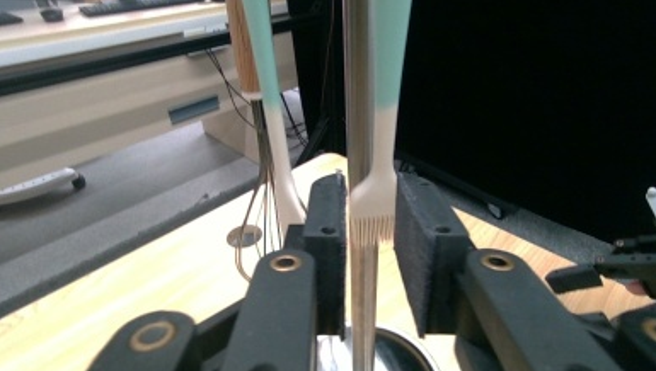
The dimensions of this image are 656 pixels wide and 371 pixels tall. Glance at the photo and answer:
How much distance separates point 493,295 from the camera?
0.06 m

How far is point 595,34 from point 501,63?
0.24 metres

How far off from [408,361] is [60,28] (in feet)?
4.42

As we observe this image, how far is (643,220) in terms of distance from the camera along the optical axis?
3.335 ft

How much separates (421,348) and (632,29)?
3.077 feet

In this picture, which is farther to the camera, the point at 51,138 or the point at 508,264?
the point at 51,138

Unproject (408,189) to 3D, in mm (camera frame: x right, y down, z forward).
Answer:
(22, 1, 102)

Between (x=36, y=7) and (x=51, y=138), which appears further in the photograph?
(x=36, y=7)

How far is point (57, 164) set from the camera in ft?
4.03

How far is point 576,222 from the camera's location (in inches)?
45.50

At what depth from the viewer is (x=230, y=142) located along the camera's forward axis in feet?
6.31

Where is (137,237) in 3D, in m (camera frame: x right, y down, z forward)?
(-0.723, 0.197, 1.407)

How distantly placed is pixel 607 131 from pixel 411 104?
63.4 cm

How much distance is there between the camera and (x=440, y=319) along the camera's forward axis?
0.08 m

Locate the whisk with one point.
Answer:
(264, 162)

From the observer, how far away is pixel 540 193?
1.20 m

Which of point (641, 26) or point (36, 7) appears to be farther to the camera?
point (36, 7)

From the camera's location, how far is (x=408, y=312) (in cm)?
40.1
